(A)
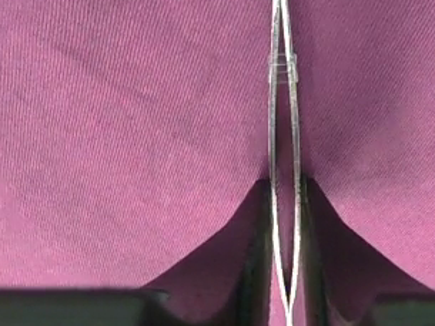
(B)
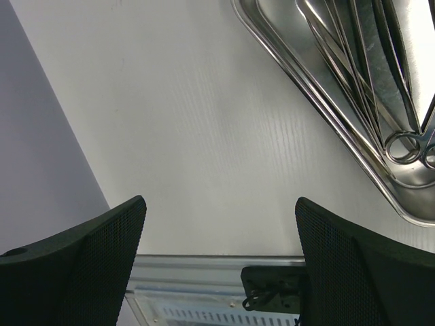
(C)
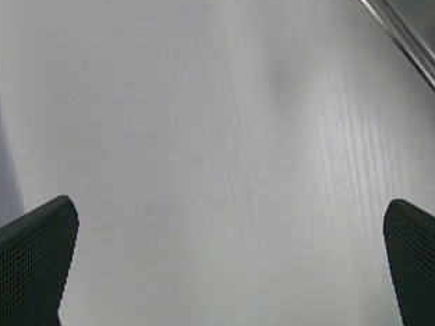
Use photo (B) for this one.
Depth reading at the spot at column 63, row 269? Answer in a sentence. The scene depth at the spot at column 63, row 269 is 72 millimeters.
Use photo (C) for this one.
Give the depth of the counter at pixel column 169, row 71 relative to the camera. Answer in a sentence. The counter at pixel column 169, row 71 sits 327 millimeters from the camera.
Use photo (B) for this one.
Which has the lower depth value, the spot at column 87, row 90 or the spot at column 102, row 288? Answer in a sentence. Between the spot at column 87, row 90 and the spot at column 102, row 288, the one that comes first in depth is the spot at column 102, row 288.
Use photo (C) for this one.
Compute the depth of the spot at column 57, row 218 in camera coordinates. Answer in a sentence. The z-distance from the camera to the spot at column 57, row 218 is 134 millimeters.
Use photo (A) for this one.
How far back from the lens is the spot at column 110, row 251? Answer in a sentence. The camera is separated from the spot at column 110, row 251 by 173 millimeters.
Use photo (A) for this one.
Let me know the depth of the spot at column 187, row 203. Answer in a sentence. The scene depth at the spot at column 187, row 203 is 155 millimeters.
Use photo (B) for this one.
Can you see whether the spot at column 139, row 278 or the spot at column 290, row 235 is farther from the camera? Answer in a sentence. Checking the spot at column 139, row 278 against the spot at column 290, row 235, the farther from the camera turns out to be the spot at column 139, row 278.
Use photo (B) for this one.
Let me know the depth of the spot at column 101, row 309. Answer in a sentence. The distance from the camera to the spot at column 101, row 309 comes out to 96 millimeters.
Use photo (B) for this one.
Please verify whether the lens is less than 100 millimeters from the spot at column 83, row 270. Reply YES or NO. YES
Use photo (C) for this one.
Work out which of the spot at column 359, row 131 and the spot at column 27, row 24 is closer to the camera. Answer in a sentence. Between the spot at column 359, row 131 and the spot at column 27, row 24, the lens is nearest to the spot at column 359, row 131.
